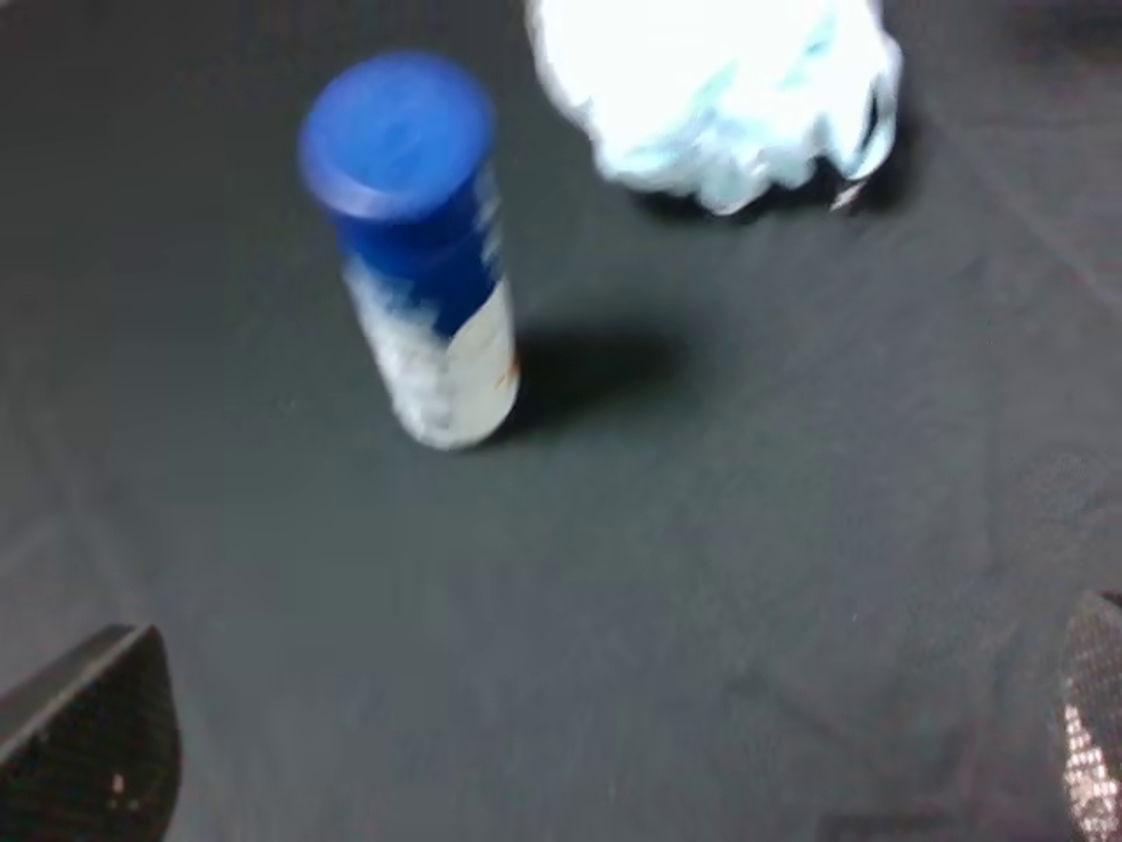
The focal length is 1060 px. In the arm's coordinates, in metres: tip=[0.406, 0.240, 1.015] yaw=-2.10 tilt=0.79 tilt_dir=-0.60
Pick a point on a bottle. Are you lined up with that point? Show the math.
Bottle: at (416, 244)
Where the gripper would land if lowered straight down: (528, 809)
Gap right in the picture ≈ -0.036 m
Gap up in the picture ≈ 0.140 m
Picture right, in the arm's axes = (cos(yaw), sin(yaw)) = (cos(-2.10), sin(-2.10)) = (-0.505, -0.863)
Picture up, in the arm's axes = (-sin(yaw), cos(yaw)) = (0.863, -0.505)
Move = gap right × picture right + gap up × picture up = -0.036 × (-0.505, -0.863) + 0.140 × (0.863, -0.505) = (0.139, -0.040) m
New position = tip + move = (0.406, 0.240) + (0.139, -0.040) = (0.545, 0.200) m
Distance to move = √(0.139² + (-0.040)²) = 0.145 m
Lined up (within 0.02 m)? 0.145 ≥ 0.02, so no
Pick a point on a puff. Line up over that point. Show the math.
Puff: at (719, 88)
Where the gripper would land if lowered straight down: (528, 809)
Gap right in the picture ≈ 0.070 m
Gap up in the picture ≈ 0.256 m
Picture right, in the arm's axes = (cos(yaw), sin(yaw)) = (cos(-2.10), sin(-2.10)) = (-0.505, -0.863)
Picture up, in the arm's axes = (-sin(yaw), cos(yaw)) = (0.863, -0.505)
Move = gap right × picture right + gap up × picture up = 0.070 × (-0.505, -0.863) + 0.256 × (0.863, -0.505) = (0.186, -0.190) m
New position = tip + move = (0.406, 0.240) + (0.186, -0.190) = (0.592, 0.050) m
Distance to move = √(0.186² + (-0.190)²) = 0.266 m
Already lined up (within 0.02 m)? 0.266 ≥ 0.02, so no
